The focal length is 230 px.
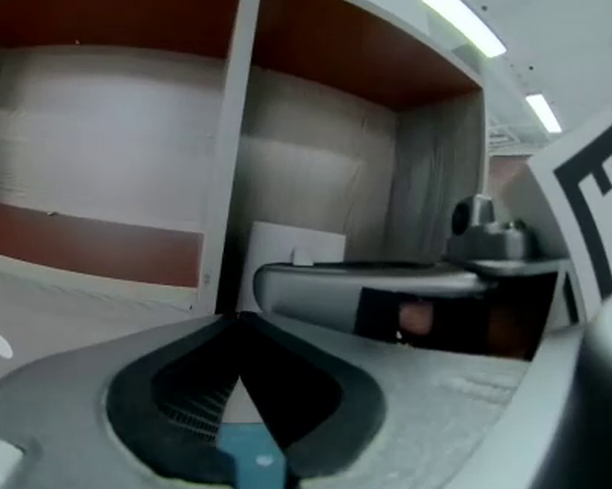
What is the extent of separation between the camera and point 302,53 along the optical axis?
0.18 metres

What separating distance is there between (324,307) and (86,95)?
0.29 metres

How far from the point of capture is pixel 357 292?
88 mm

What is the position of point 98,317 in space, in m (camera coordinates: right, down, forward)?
(-0.236, 0.101, 0.200)

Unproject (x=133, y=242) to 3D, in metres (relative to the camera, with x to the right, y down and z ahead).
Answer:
(-0.137, 0.003, 0.151)

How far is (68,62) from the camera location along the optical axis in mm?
108

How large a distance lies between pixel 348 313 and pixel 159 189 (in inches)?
8.42

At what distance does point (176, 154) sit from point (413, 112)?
0.31 m

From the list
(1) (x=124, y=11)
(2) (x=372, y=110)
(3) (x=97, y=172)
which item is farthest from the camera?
(2) (x=372, y=110)

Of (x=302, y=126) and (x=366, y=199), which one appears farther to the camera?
(x=366, y=199)

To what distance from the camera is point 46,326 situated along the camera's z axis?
0.558ft

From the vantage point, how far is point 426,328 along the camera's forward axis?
0.275 ft

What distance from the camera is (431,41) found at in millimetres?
146

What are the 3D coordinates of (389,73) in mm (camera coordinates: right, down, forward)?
(97, -171, 200)

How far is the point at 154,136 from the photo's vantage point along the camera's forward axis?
18.1 cm

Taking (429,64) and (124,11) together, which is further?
(429,64)

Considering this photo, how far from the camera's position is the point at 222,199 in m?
0.11

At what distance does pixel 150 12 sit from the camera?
97mm

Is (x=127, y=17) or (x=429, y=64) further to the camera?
(x=429, y=64)

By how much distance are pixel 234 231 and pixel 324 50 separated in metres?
0.21

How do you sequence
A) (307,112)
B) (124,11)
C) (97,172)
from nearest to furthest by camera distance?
1. (124,11)
2. (97,172)
3. (307,112)

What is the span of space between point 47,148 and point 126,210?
120 mm

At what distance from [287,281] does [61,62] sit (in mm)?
324
